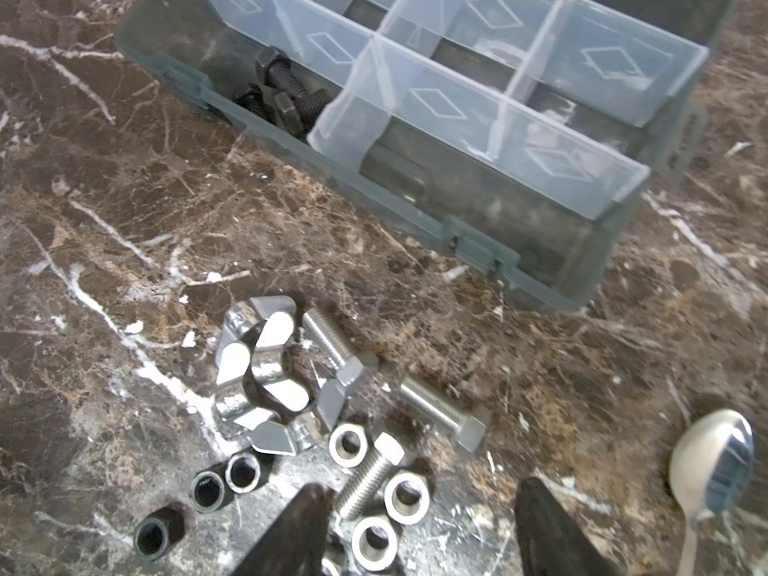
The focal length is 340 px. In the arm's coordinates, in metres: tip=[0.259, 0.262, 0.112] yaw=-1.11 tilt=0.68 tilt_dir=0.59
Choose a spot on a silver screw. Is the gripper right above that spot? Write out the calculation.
Silver screw: at (364, 484)
Going straight down, the gripper lands at: (438, 438)
Gap right in the image ≈ -0.038 m
Gap up in the image ≈ -0.019 m
Image right, in the arm's axes = (cos(yaw), sin(yaw)) = (cos(-1.11), sin(-1.11)) = (0.445, -0.896)
Image up, in the arm's axes = (-sin(yaw), cos(yaw)) = (0.896, 0.445)
Move = gap right × image right + gap up × image up = -0.038 × (0.445, -0.896) + (-0.019) × (0.896, 0.445) = (-0.034, 0.026) m
New position = tip + move = (0.259, 0.262) + (-0.034, 0.026) = (0.225, 0.288) m
Distance to move = √((-0.034)² + 0.026²) = 0.043 m
Lined up (within 0.02 m)? 0.043 ≥ 0.02, so no
